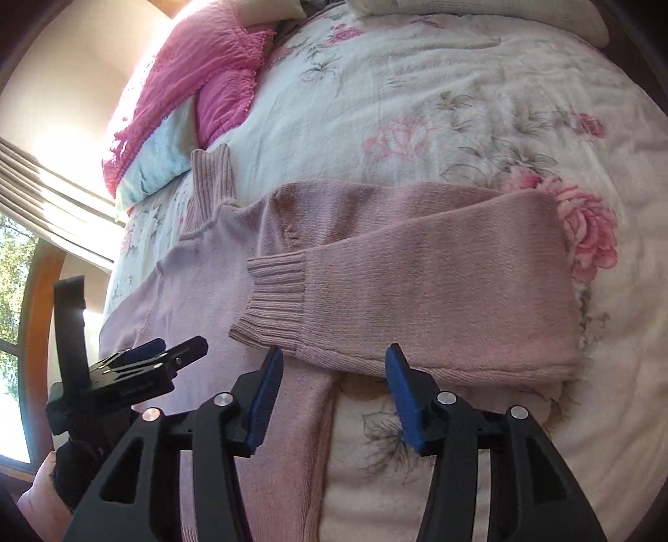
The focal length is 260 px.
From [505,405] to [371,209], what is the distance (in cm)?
18.3

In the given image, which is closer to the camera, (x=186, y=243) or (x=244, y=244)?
(x=244, y=244)

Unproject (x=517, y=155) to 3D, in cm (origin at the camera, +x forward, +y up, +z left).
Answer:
(16.9, 11.7, -16.7)

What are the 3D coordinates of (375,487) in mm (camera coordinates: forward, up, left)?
(145, -153, -30)

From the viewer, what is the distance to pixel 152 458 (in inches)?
1.73

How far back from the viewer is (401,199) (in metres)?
0.195

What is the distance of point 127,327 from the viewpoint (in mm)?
420

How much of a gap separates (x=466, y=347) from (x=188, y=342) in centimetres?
20.6

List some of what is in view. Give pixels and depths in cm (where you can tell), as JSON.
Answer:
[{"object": "curtained window", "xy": [25, 234]}, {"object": "floral bedspread", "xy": [418, 84], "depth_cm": 24.3}, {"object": "pink cushions", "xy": [192, 71]}]

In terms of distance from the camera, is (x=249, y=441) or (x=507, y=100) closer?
(x=249, y=441)

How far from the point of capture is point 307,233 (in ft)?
0.787

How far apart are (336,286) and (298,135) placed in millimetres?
217

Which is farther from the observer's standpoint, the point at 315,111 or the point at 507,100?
the point at 315,111

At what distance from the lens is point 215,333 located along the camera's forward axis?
27.1 centimetres

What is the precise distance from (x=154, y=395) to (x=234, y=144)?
0.371m

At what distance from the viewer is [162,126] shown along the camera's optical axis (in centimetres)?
44.5

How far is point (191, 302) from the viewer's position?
0.326m

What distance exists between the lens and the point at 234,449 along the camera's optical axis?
0.201ft
